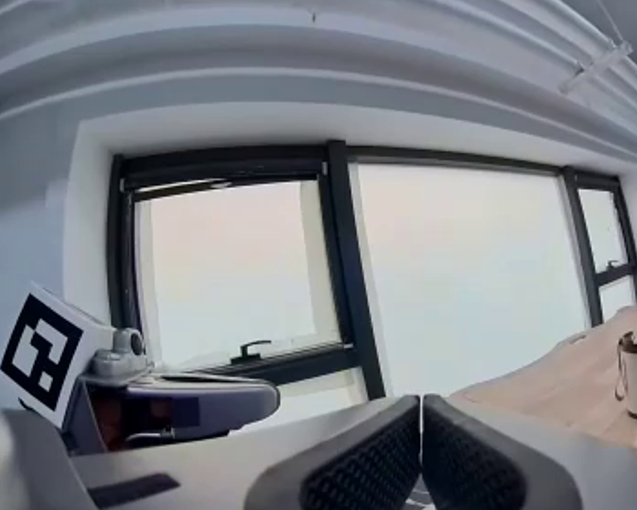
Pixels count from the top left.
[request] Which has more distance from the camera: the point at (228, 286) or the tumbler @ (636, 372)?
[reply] the point at (228, 286)
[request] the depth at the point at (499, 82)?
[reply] 1041 millimeters
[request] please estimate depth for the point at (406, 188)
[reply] 1304 millimeters
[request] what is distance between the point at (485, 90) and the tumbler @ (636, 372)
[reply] 1351 millimeters
